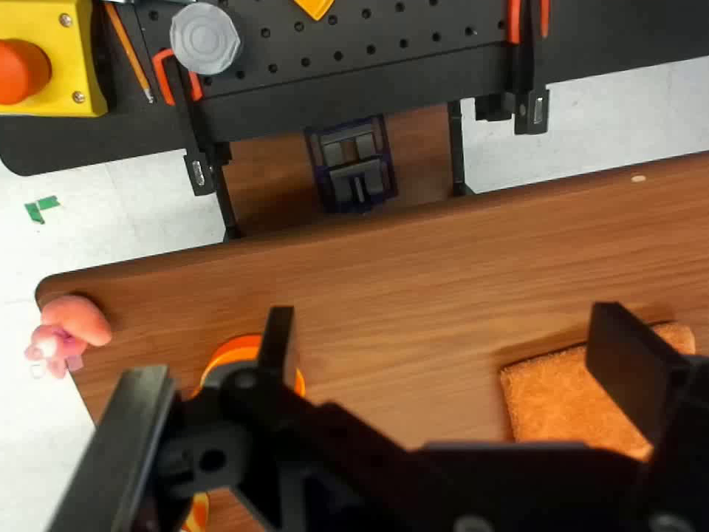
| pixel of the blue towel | no blue towel in view |
